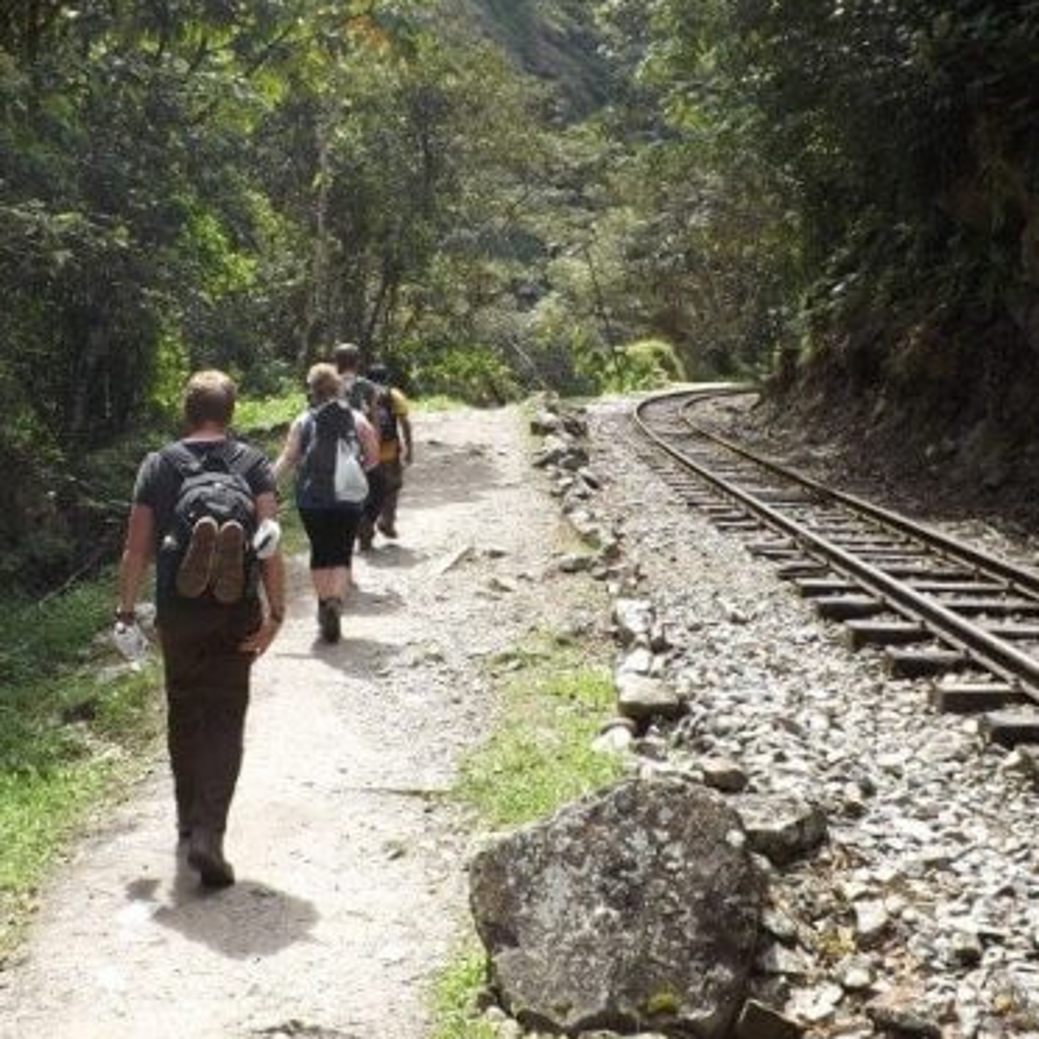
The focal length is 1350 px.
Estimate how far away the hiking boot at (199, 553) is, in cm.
518.4
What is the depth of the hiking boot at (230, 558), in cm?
520.3
